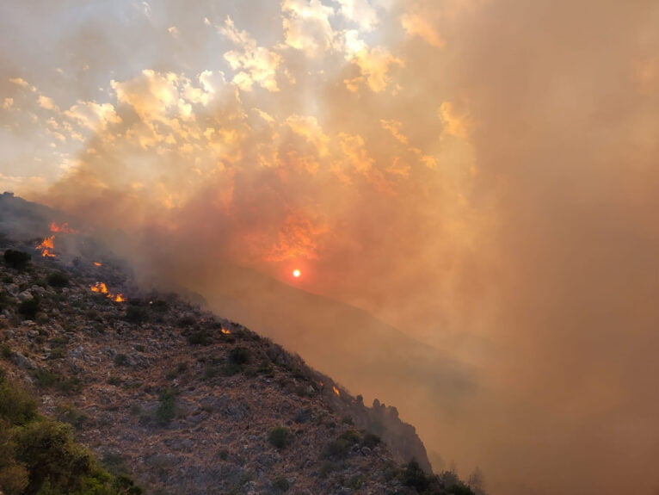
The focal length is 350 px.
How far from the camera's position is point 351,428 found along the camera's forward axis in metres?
39.7

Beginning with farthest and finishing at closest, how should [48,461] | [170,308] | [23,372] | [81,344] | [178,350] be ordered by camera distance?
[170,308] > [178,350] > [81,344] > [23,372] > [48,461]

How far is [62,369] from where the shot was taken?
125 ft

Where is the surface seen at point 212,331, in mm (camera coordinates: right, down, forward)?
(-19889, 14384, 59438)

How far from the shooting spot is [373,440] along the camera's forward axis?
1458 inches

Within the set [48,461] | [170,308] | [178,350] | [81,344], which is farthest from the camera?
[170,308]

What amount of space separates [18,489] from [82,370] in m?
31.5

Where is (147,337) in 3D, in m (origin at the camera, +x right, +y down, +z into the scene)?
(-27.60, 13.70, 52.84)

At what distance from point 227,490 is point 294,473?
620 centimetres

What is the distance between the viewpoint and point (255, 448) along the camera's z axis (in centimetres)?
3472

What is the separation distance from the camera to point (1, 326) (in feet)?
126

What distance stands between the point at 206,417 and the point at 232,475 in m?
8.79

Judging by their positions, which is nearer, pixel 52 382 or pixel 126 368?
pixel 52 382

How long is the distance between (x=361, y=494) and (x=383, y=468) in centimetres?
429

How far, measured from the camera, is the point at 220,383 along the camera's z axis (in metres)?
44.6

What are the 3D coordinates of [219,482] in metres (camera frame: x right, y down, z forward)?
(-9.38, 20.09, 29.80)

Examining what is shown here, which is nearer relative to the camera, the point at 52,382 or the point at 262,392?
the point at 52,382

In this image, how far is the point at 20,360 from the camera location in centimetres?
3500

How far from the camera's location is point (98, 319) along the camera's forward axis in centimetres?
5103

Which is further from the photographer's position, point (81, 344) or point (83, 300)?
point (83, 300)

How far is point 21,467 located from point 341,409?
182 feet

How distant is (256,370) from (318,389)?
12.7 meters

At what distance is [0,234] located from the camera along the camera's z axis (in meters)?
75.4
